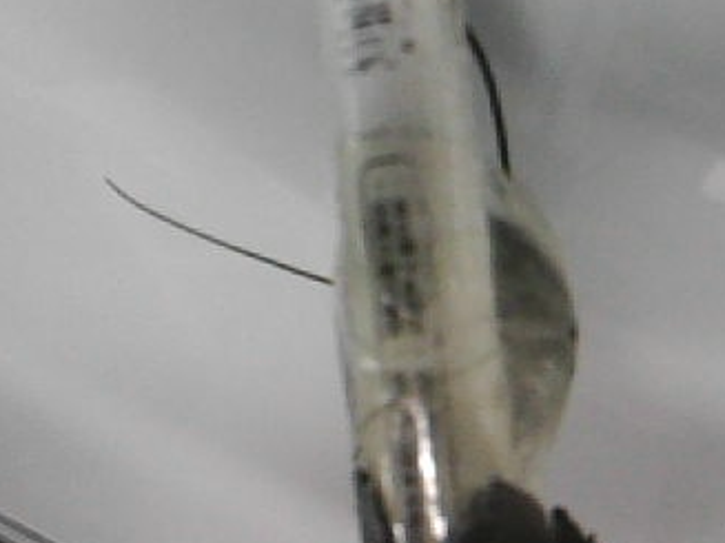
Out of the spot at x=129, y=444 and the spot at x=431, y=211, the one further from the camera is the spot at x=129, y=444.
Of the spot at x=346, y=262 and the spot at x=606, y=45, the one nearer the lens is the spot at x=346, y=262.
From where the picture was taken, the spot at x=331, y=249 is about 7.8 inches away.
